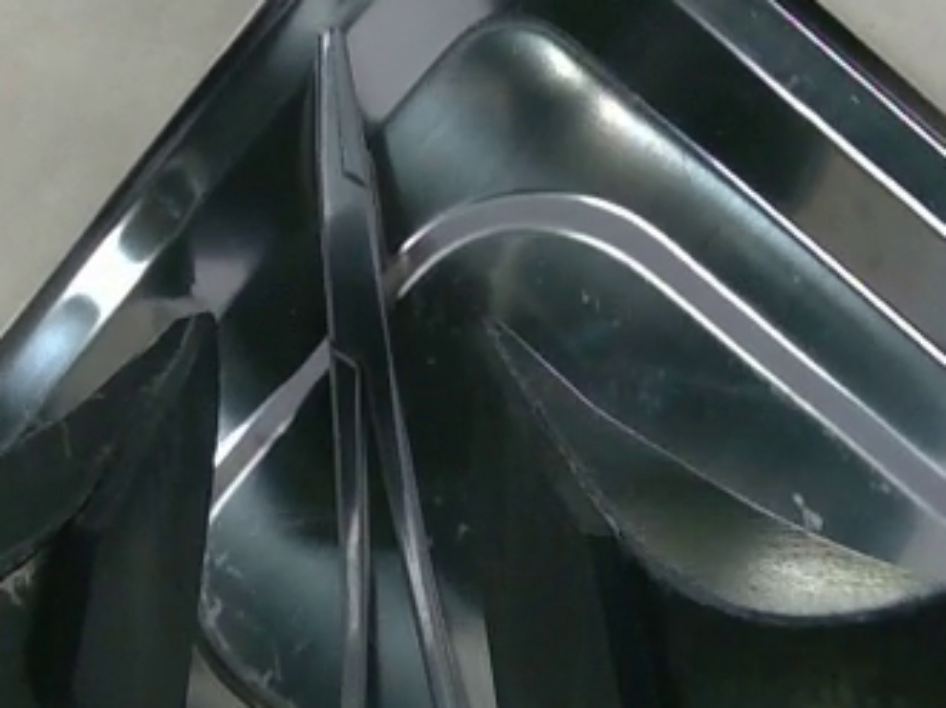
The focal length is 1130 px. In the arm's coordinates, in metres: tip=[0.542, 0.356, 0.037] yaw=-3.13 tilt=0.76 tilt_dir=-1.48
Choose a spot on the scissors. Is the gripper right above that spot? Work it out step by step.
Scissors: pixel (365, 385)
Where the gripper would land: (341, 331)
Offset right in the image ≈ 0.004 m
Offset up in the image ≈ -0.008 m
Image right, in the arm's axes = (cos(yaw), sin(yaw)) = (cos(-3.13), sin(-3.13)) = (-1.000, -0.012)
Image up, in the arm's axes = (-sin(yaw), cos(yaw)) = (0.012, -1.000)
Move = offset right × image right + offset up × image up = 0.004 × (-1.000, -0.012) + (-0.008) × (0.012, -1.000) = (-0.004, 0.008) m
Goal = tip + move = (0.542, 0.356) + (-0.004, 0.008) = (0.538, 0.364) m
Length of the move = √((-0.004)² + 0.008²) = 0.009 m
Lined up (within 0.02 m)? 0.009 < 0.02, so yes
